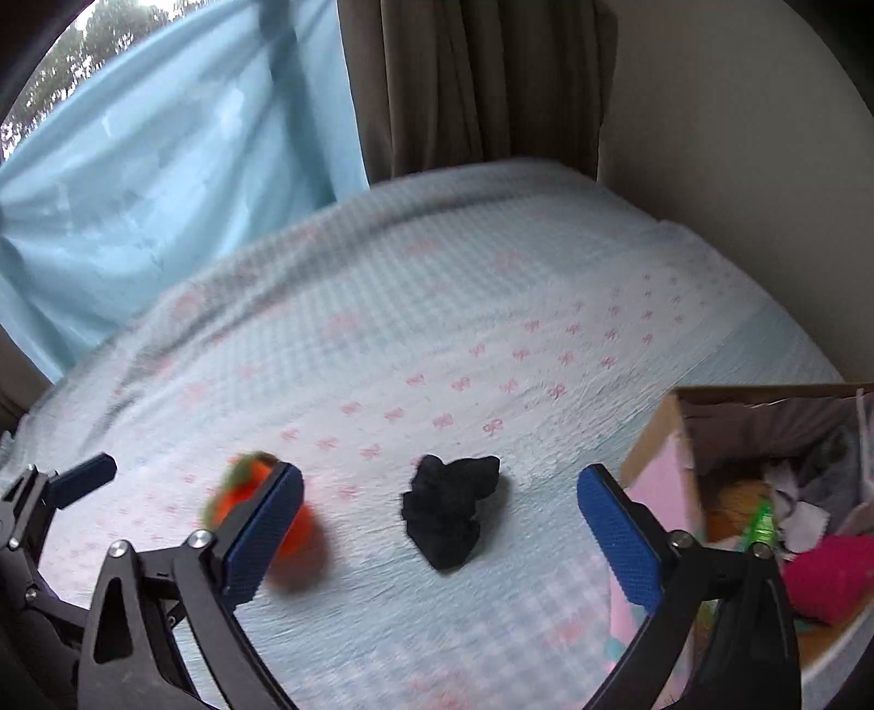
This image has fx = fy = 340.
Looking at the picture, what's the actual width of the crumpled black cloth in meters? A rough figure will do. 0.05
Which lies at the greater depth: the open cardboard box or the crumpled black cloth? crumpled black cloth
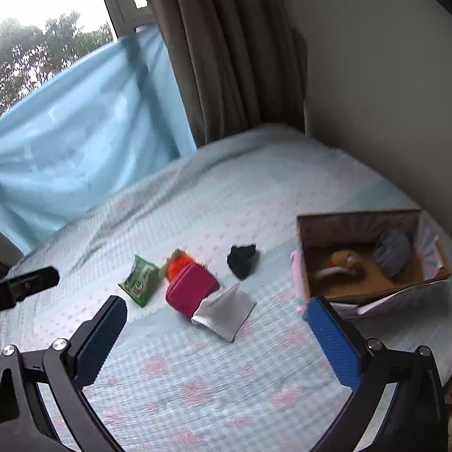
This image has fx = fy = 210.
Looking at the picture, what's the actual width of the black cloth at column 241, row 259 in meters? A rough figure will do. 0.06
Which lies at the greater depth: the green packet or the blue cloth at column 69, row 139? blue cloth
